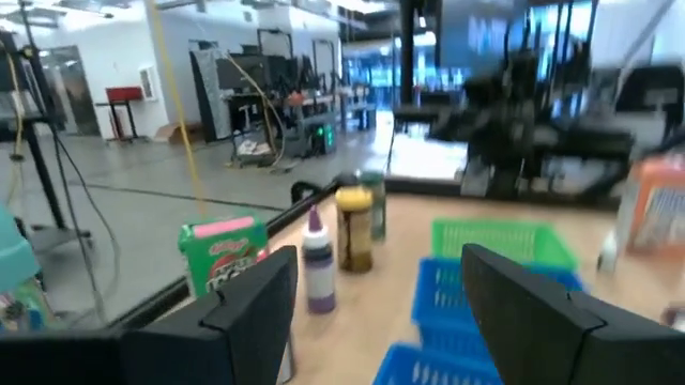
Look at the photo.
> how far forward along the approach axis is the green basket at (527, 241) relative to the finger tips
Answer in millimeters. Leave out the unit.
316
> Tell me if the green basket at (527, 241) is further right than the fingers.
yes
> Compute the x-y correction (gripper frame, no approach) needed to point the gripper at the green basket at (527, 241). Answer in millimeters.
231 to the right, then 158 down
